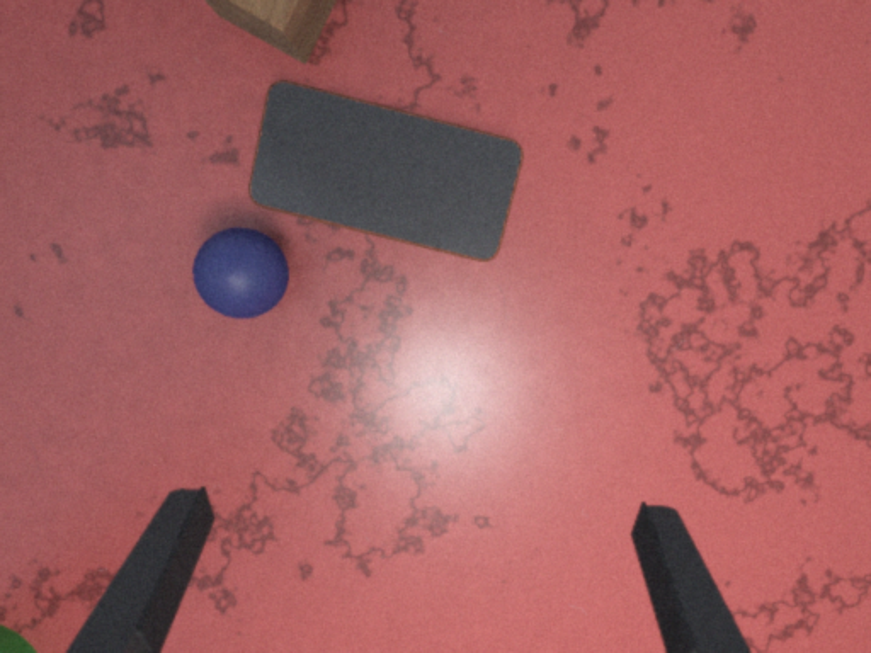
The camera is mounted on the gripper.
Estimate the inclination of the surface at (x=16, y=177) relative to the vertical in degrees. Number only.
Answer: 90
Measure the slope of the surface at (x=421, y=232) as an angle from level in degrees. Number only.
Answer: 0
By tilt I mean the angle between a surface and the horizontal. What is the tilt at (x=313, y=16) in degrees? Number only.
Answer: 90
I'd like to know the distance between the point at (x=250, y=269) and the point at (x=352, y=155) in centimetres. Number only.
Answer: 9.2
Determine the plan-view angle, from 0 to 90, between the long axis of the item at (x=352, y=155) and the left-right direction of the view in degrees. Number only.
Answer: 14
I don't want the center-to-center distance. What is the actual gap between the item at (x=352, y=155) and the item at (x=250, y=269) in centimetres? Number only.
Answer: 1.7
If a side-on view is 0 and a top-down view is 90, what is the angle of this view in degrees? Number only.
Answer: 82
